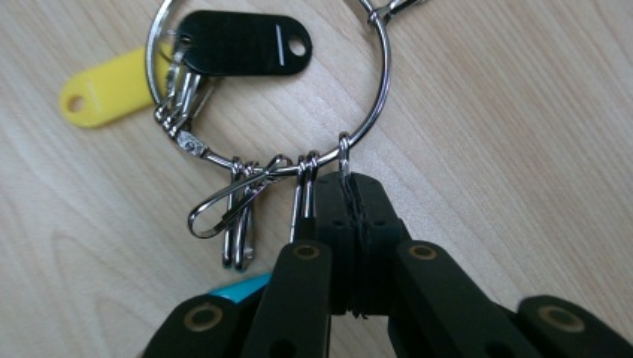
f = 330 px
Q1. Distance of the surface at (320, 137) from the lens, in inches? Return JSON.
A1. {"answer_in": 4.9}

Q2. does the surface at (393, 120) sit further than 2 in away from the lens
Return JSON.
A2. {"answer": true}

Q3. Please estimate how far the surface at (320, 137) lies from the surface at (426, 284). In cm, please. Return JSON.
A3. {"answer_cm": 7.5}

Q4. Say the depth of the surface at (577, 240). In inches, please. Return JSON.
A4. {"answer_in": 4.9}

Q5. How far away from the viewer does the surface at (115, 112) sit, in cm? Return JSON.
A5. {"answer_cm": 11.8}

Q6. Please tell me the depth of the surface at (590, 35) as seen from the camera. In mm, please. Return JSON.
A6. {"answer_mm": 127}

